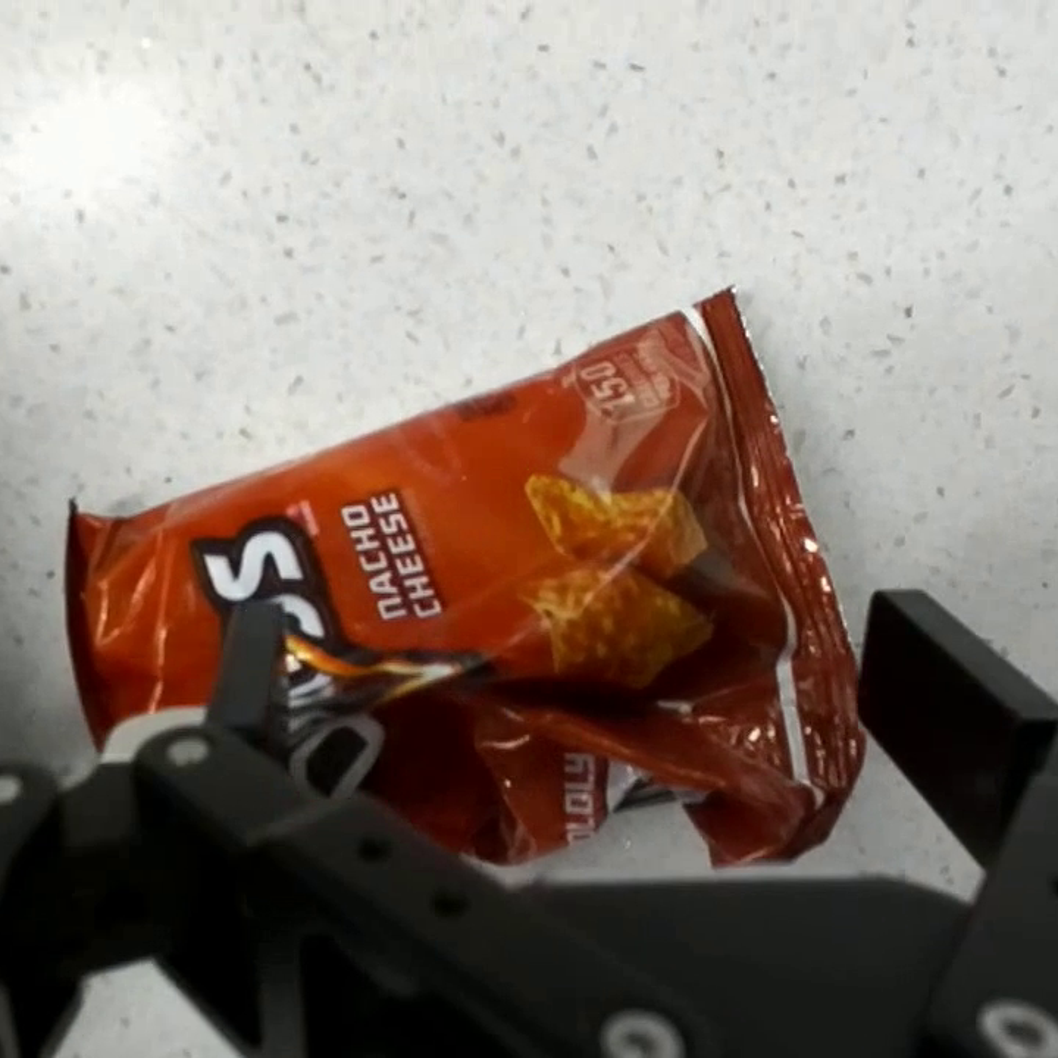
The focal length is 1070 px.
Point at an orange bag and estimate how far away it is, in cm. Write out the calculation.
Position in the image: (537, 556)
Opposite edges: (385, 429), (528, 855)
Apparent span = sqrt((528 - 385)**2 + (855 - 429)**2) = 449 px
Actual span ~ 8.7 cm
Depth = focal length * actual span / apparent span = 1070 * 8.7 / 449 = 20.7 cm
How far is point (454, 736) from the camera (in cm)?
19.6
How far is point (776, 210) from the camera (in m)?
0.24
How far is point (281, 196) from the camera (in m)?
0.23
